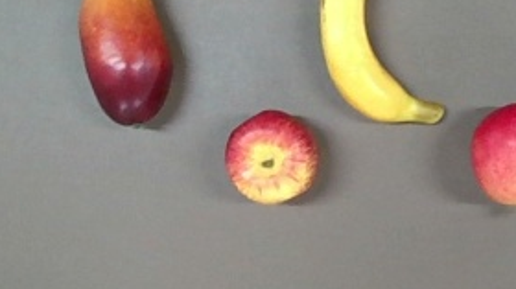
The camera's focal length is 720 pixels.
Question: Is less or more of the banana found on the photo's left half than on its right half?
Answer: Less.

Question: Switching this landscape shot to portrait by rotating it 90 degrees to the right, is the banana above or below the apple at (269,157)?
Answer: Below.

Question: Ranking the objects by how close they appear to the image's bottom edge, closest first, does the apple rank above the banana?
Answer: Yes.

